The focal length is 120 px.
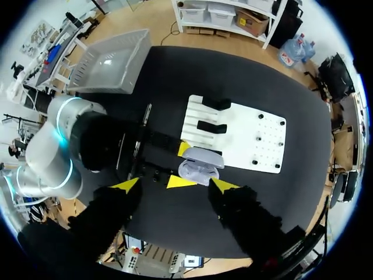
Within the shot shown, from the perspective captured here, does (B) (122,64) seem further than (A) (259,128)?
Yes

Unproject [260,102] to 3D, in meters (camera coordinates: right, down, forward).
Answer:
(0.227, -0.093, 0.284)

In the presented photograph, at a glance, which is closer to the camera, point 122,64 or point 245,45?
point 122,64

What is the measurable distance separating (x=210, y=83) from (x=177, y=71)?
10.6 cm

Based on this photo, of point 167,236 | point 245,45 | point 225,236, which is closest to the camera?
point 225,236

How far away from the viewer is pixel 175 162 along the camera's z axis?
304 millimetres

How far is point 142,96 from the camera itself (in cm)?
33.9

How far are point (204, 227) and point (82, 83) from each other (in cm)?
70.5

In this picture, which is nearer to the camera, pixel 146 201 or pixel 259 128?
pixel 259 128

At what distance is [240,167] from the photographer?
0.889 feet

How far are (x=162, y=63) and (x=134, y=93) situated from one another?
0.434ft

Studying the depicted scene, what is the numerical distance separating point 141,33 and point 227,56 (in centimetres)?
30.1

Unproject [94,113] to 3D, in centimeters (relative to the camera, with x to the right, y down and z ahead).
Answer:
(-9.7, -2.6, 11.4)

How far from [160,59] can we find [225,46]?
4.121 ft

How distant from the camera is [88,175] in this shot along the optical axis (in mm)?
342

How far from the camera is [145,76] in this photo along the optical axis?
34.6cm

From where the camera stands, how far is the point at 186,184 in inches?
5.97

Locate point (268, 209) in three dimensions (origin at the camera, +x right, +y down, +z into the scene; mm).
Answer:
(262, 219, 245)

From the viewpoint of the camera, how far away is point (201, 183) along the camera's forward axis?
0.14 meters

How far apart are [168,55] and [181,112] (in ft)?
0.69

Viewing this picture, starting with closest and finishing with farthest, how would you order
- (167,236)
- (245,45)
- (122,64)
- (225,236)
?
(225,236), (167,236), (122,64), (245,45)

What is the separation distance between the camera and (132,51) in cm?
37.1

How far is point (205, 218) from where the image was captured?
0.28 metres
